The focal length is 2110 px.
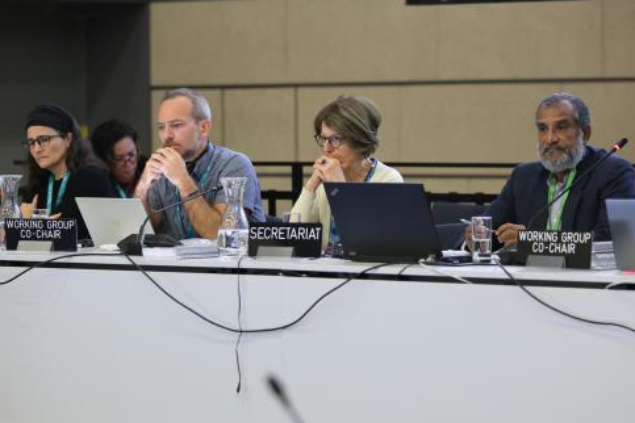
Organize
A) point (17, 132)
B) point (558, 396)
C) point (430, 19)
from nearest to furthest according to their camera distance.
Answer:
point (558, 396)
point (430, 19)
point (17, 132)

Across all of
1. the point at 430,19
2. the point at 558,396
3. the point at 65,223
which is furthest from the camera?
the point at 430,19

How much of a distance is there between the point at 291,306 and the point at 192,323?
356 millimetres

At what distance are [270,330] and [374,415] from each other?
40 centimetres

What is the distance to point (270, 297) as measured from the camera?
5746 mm

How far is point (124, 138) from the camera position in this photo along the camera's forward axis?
29.9ft

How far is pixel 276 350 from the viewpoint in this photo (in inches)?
225

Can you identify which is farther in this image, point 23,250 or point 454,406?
point 23,250

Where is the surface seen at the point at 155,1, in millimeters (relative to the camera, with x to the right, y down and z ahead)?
(-1091, -1415, 14303)

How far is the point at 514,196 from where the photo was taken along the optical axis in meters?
6.81

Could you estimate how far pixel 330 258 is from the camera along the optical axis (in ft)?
19.4

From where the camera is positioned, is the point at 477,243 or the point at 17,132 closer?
the point at 477,243

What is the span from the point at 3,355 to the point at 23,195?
4.48ft

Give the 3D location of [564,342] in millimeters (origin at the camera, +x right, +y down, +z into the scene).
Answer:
(606, 321, 5171)

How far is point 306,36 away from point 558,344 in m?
8.61

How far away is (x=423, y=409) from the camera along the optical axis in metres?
5.45

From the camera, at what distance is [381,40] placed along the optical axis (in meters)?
13.3

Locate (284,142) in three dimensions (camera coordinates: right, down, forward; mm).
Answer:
(-216, -453, 13888)

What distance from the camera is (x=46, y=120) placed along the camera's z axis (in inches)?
292

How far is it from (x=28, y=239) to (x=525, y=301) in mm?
1907

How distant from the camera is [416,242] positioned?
5534 millimetres

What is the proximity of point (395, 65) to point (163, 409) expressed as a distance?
24.6 ft

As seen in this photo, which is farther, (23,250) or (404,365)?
(23,250)
